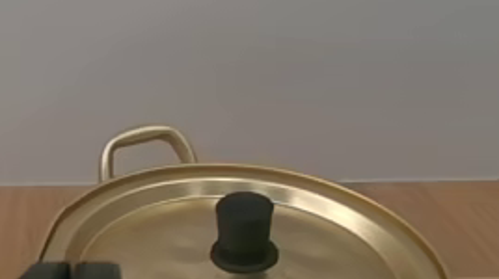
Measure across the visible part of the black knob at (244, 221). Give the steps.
Physical size ≈ 3.2 cm
Endpoints: (244, 192), (244, 272)
Size in the image = 272 - 192 = 80 px
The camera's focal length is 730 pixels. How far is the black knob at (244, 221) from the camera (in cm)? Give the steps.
Distance from the camera = focal length · physical size / size in the image = 730 · 3.2 / 80 = 29.2 cm
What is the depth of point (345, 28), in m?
0.470
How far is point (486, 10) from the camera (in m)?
0.472
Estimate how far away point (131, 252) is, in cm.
30.7
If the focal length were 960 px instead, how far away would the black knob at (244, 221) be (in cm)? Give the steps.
Distance from the camera = focal length · physical size / size in the image = 960 · 3.2 / 80 = 38.4 cm
